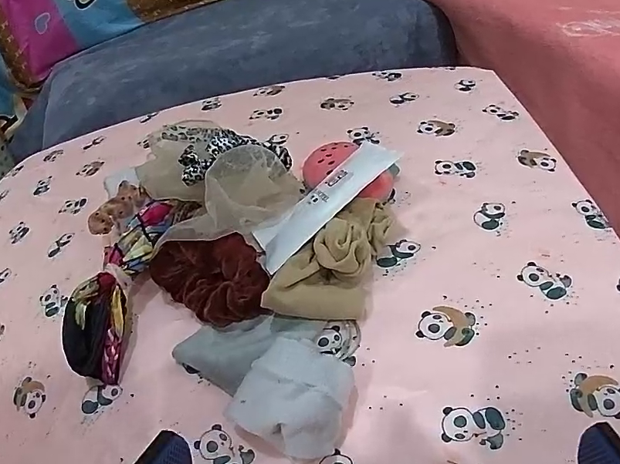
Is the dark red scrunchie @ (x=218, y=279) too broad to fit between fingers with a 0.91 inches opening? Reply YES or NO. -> YES
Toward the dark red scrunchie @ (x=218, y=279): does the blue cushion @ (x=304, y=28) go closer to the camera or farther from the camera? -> Closer
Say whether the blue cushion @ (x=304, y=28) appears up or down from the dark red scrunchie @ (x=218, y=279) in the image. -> Up
